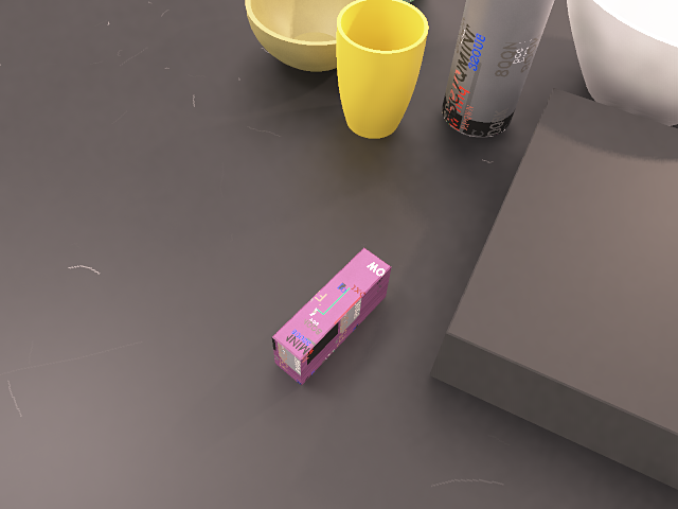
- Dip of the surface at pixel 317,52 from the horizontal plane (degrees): 83
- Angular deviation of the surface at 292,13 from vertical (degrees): 42
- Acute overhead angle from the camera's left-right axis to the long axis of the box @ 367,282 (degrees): 49
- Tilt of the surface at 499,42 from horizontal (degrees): 90
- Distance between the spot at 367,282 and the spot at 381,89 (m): 0.140
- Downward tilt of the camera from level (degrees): 56
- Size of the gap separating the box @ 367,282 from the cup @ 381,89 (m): 0.115
